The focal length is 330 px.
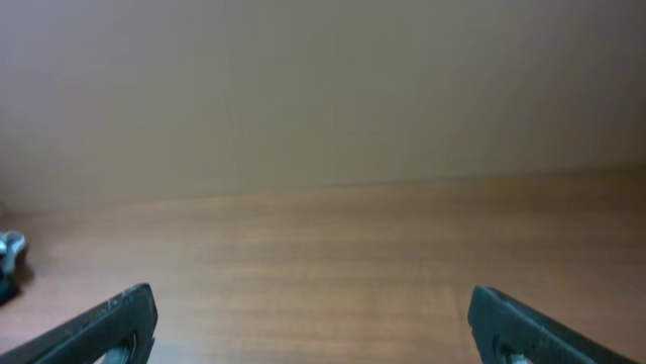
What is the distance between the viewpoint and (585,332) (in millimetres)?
343

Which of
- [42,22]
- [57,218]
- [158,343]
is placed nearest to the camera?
[158,343]

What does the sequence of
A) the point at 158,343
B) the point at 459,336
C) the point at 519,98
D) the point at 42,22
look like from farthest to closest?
the point at 42,22 > the point at 519,98 > the point at 158,343 > the point at 459,336

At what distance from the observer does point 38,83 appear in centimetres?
67.5

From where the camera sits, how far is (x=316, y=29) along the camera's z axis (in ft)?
1.807

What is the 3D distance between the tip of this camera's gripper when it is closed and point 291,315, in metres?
0.363

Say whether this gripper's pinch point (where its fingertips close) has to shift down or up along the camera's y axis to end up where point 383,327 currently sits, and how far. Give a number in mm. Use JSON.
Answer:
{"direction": "down", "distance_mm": 139}

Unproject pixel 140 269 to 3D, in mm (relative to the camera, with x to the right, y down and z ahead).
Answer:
(-315, 155, 572)

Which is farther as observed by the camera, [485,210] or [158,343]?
[485,210]

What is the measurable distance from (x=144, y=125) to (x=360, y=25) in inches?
19.14

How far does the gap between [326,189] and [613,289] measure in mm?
480

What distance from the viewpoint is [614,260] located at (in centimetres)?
41.8

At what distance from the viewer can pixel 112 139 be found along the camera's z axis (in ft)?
2.365

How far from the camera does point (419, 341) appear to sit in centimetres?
36.5

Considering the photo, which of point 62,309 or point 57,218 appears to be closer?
point 62,309

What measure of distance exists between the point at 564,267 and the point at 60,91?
94.8cm

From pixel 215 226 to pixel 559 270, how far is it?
1.870 feet

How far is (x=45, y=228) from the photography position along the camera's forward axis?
78.0cm

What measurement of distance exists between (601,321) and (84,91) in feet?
3.008

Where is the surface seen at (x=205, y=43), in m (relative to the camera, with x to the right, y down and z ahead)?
(-0.207, -0.247, 0.588)

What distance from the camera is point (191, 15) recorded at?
0.566 meters

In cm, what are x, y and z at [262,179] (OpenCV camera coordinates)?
(-12.5, -0.4, 72.1)

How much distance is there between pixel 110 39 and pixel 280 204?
0.448 metres

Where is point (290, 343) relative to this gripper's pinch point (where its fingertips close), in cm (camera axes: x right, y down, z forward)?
(-3.5, 16.0, 29.7)

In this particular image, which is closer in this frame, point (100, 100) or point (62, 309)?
point (62, 309)

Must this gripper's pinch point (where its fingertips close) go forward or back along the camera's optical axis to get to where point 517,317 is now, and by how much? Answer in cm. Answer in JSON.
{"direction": "back", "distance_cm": 2.0}

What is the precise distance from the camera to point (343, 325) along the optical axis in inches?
15.78
